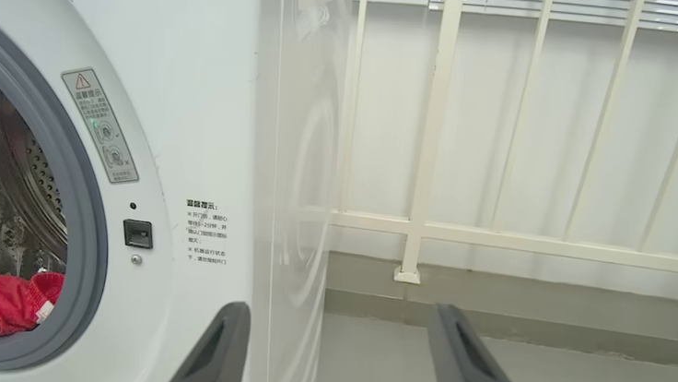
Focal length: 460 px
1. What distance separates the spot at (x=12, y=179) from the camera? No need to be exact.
Relative to the camera, the spot at (x=12, y=179) sits at a depth of 68 centimetres.
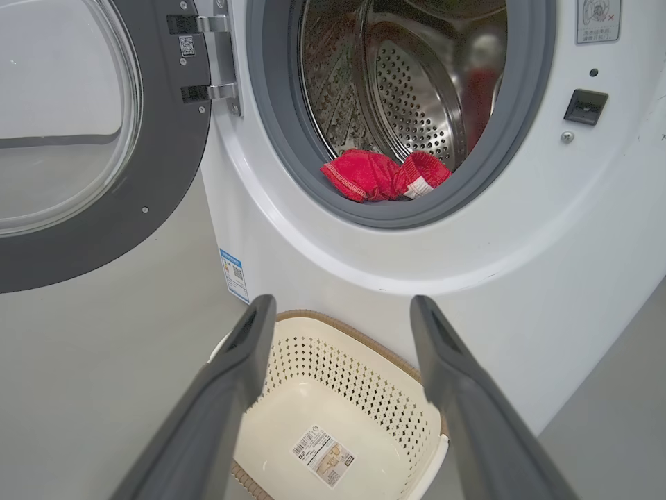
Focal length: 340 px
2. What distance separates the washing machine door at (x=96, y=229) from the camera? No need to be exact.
Relative to the camera, the washing machine door at (x=96, y=229) sits at a depth of 40 centimetres.
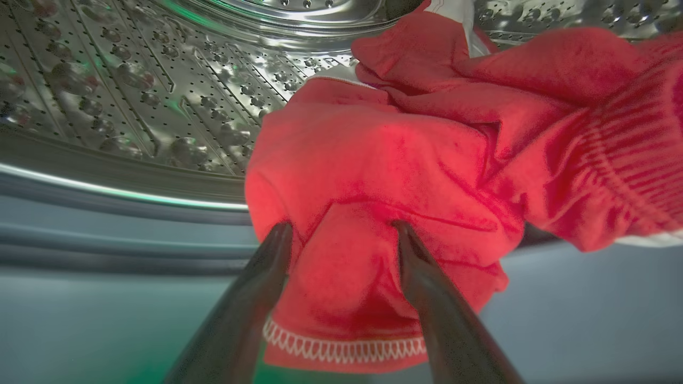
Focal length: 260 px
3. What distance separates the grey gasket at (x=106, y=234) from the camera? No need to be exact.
Relative to the camera, the grey gasket at (x=106, y=234) sits at a depth of 11 centimetres.
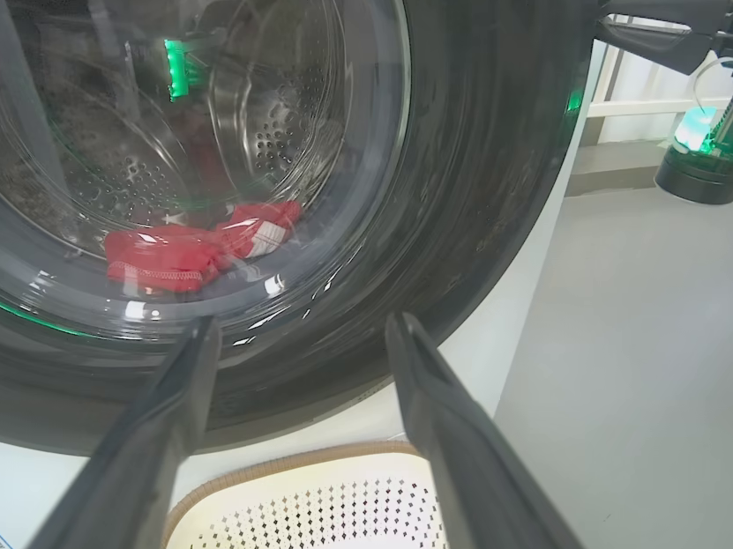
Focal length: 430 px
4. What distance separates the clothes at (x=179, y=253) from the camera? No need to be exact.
Relative to the camera, the clothes at (x=179, y=253) sits at a depth of 33 centimetres.
